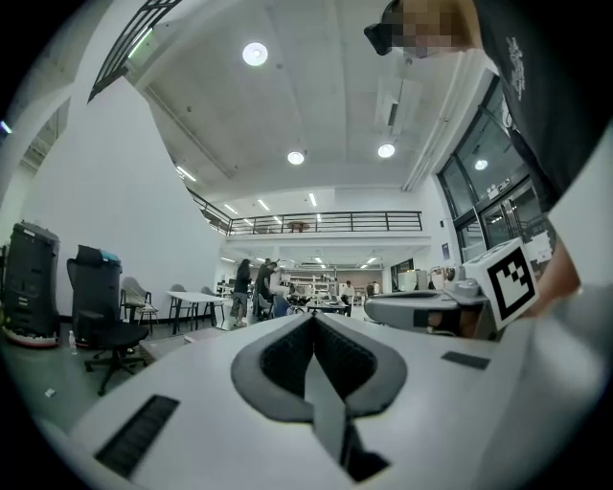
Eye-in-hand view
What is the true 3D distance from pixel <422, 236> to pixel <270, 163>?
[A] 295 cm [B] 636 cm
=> [B] 636 cm
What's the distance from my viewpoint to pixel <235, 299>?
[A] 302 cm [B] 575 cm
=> [A] 302 cm
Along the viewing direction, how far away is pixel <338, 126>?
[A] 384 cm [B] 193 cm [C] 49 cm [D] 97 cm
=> [A] 384 cm
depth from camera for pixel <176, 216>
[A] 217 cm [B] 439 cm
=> [A] 217 cm
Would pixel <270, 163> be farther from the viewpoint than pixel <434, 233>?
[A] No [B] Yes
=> [B] Yes
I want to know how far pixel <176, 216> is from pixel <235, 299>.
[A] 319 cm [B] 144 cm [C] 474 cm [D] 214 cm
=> [D] 214 cm
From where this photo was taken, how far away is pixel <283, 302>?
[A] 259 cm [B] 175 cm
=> [A] 259 cm
